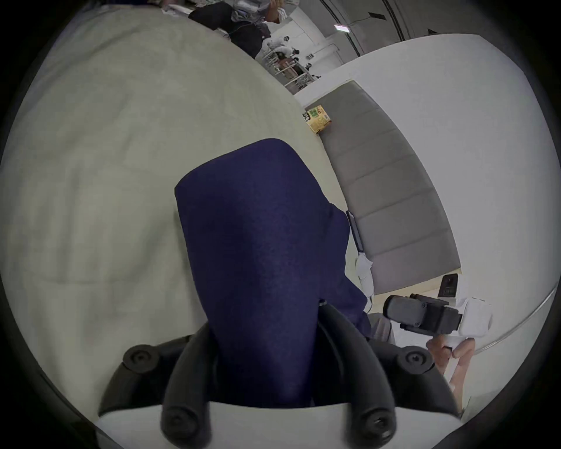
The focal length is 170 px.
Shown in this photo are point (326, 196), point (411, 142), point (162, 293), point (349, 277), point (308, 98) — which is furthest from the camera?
point (308, 98)

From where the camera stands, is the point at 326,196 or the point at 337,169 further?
the point at 337,169

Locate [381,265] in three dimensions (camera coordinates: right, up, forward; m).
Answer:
(0.379, -0.151, 0.540)

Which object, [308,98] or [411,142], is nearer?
[411,142]

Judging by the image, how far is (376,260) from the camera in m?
0.56

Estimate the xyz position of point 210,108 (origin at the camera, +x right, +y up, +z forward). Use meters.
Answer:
(-0.102, 0.169, 0.188)

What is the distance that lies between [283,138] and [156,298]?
382 millimetres

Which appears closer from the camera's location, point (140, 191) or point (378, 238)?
point (140, 191)

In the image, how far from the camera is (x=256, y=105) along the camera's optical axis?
31.1cm

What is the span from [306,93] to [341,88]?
466 millimetres

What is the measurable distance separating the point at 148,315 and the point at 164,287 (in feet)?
0.08

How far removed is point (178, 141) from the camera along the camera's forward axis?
0.14m

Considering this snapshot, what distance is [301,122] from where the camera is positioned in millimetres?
589

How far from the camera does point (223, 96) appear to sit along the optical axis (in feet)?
0.73

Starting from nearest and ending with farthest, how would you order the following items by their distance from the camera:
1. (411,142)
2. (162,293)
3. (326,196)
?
(162,293) → (326,196) → (411,142)

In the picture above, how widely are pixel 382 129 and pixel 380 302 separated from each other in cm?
73.4

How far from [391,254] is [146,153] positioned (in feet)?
2.27

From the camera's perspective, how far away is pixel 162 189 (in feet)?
0.37

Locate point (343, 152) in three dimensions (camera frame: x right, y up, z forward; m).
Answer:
(0.293, 0.339, 0.696)

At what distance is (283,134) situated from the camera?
0.37 meters

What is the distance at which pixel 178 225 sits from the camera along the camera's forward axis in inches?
4.59

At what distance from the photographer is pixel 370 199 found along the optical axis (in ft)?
1.96

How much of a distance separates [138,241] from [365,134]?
33.24 inches
